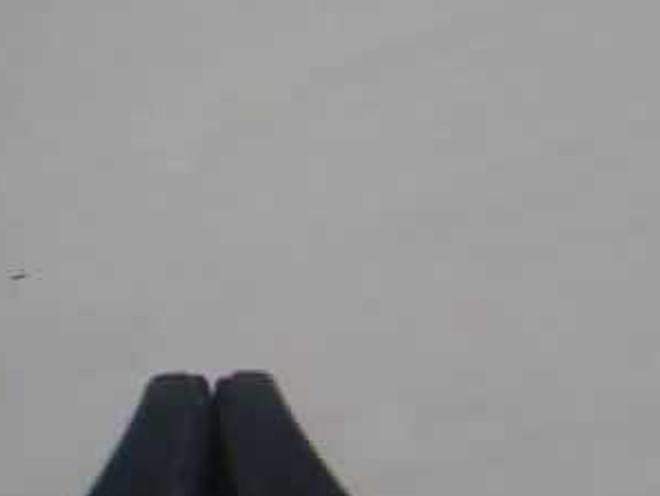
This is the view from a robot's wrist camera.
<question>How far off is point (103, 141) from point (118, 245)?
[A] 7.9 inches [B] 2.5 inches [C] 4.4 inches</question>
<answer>B</answer>
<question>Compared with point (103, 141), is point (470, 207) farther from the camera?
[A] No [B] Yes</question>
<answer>A</answer>
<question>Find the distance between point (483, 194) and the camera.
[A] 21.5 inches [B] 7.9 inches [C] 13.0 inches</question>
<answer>C</answer>
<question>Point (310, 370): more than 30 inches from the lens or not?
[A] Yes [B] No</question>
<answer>B</answer>
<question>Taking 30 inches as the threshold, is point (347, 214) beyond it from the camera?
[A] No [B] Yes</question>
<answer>A</answer>
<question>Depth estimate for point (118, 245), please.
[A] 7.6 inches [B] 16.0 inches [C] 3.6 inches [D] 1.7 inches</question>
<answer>B</answer>
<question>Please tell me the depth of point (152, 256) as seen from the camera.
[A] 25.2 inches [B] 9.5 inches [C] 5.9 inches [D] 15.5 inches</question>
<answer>D</answer>
